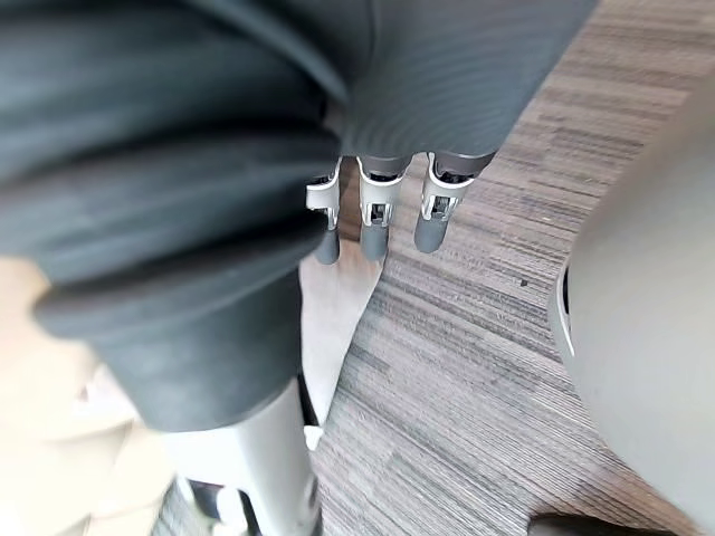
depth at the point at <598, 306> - 10.4 cm
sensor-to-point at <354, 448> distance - 57.8 cm
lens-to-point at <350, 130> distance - 7.8 cm
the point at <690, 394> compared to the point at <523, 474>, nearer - the point at <690, 394>
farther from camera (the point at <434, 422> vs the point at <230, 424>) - the point at <434, 422>
